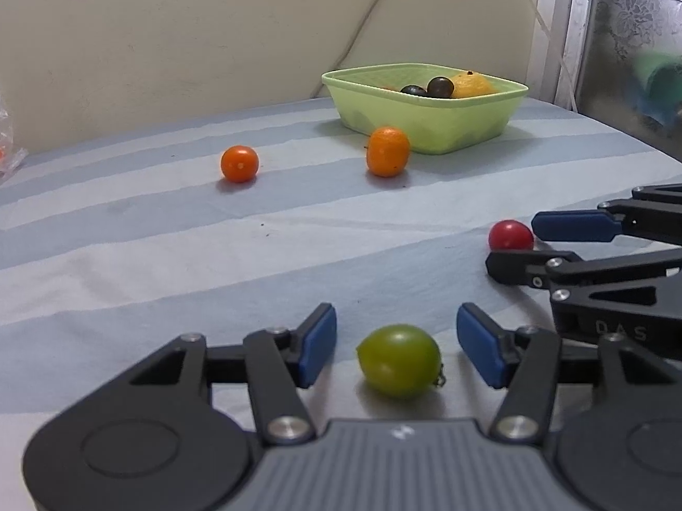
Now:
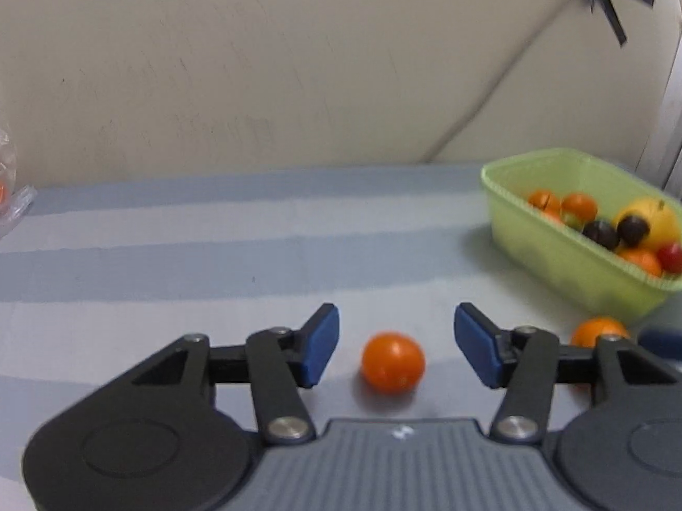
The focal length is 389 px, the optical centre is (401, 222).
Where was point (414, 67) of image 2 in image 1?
[292, 26]
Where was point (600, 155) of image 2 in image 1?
hidden
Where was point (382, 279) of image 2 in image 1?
[256, 145]
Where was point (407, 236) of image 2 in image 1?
[281, 127]
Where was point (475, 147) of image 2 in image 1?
hidden
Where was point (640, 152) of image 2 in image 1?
[523, 76]
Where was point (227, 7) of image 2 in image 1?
[157, 4]
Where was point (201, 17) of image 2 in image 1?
[140, 14]
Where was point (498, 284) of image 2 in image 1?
[337, 139]
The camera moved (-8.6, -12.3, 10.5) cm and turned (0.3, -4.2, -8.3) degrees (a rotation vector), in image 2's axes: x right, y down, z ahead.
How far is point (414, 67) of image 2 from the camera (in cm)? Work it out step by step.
Match in image 1: (292, 26)
Lens distortion: too large to triangulate
Depth ≈ 36.2 cm
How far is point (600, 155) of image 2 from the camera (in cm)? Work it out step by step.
Match in image 1: hidden, so can't triangulate
Depth ≈ 53.4 cm
